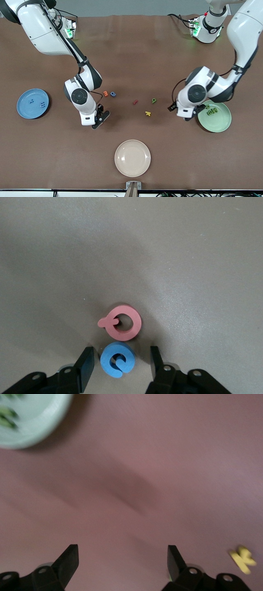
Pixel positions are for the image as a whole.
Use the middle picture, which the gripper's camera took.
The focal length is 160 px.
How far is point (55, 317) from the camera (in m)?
0.149
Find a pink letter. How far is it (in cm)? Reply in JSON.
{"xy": [122, 323], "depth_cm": 15.0}
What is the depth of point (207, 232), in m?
0.143
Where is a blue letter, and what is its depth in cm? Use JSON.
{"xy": [118, 359], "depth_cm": 14.7}
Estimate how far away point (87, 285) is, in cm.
14.6
